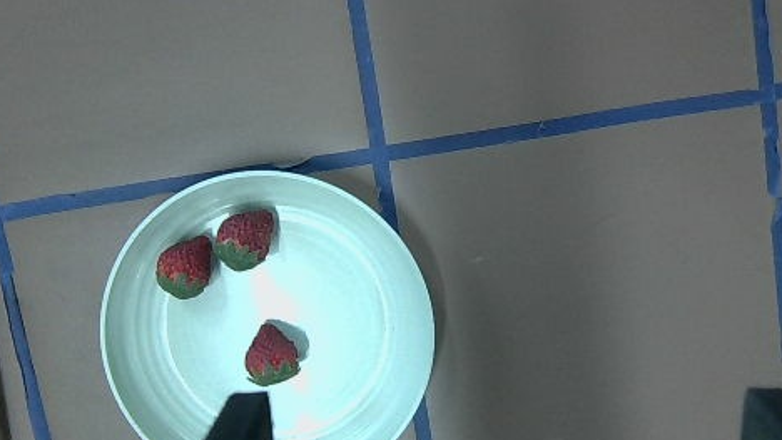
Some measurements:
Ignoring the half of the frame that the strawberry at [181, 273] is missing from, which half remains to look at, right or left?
Left.

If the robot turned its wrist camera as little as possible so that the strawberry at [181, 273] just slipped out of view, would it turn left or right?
Right.

